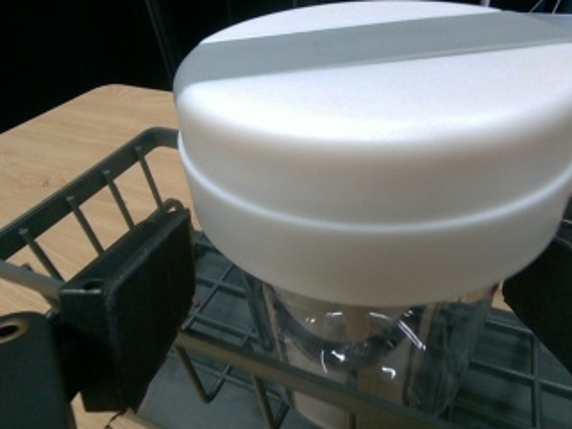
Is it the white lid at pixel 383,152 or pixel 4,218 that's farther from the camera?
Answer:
Pixel 4,218 is the farther one.
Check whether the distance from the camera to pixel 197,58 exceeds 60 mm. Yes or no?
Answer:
Yes
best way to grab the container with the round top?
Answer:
Grip evenly on both sides, don't squeeze hard
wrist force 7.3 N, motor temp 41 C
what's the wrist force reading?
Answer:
7.3 N
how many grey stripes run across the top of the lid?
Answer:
There's one grey stripe.
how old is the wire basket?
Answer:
Can't tell its age from a photo.
